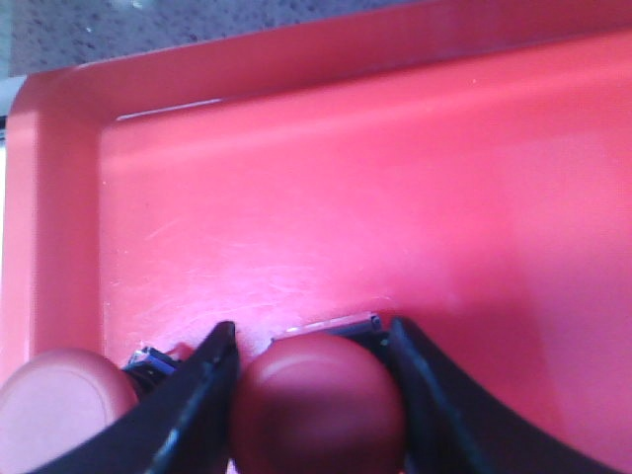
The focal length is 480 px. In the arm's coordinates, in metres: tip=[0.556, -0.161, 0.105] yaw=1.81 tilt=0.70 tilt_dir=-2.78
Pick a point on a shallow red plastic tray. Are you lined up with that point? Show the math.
Shallow red plastic tray: at (273, 182)
Going straight down, the gripper lands at: (325, 359)
Gap right in the image ≈ -0.029 m
Gap up in the image ≈ 0.081 m
Image right, in the arm's axes = (cos(yaw), sin(yaw)) = (cos(1.81), sin(1.81)) = (-0.237, 0.972)
Image up, in the arm's axes = (-sin(yaw), cos(yaw)) = (-0.972, -0.237)
Move = gap right · image right + gap up · image up = -0.029 · (-0.237, 0.972) + 0.081 · (-0.972, -0.237) = (-0.072, -0.047) m
Target = tip + move = (0.556, -0.161) + (-0.072, -0.047) = (0.484, -0.208) m
Length of the move = √((-0.072)² + (-0.047)²) = 0.086 m
Lined up (within 0.02 m)? 0.086 ≥ 0.02, so no
